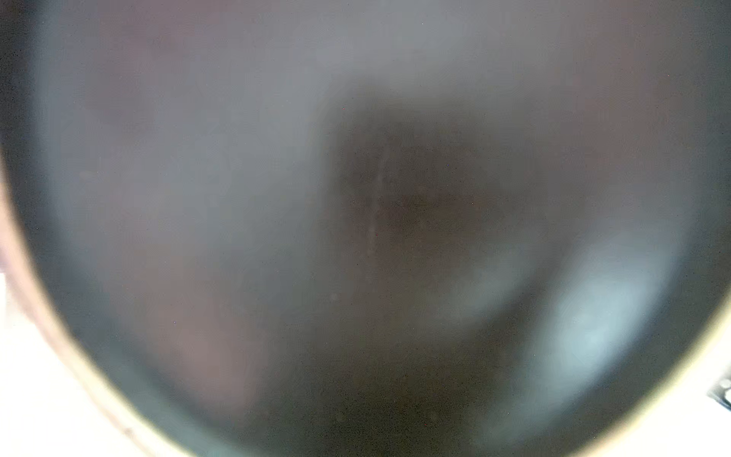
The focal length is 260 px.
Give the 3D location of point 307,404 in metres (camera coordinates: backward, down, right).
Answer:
(-0.058, 0.038, -0.014)

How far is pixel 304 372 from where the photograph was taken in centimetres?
6.2

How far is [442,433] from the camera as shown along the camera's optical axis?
0.188 feet

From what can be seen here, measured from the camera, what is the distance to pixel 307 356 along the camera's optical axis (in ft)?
0.192

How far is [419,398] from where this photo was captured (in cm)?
5.7

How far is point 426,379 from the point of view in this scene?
0.199 ft

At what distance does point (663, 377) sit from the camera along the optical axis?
0.053 m

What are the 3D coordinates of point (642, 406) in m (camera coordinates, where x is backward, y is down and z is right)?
(-0.054, 0.036, 0.058)

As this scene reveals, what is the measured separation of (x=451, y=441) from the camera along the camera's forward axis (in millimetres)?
57

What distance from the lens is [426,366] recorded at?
0.061m

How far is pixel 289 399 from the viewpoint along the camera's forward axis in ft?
0.190

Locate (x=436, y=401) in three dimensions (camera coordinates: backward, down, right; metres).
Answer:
(-0.059, 0.038, 0.016)
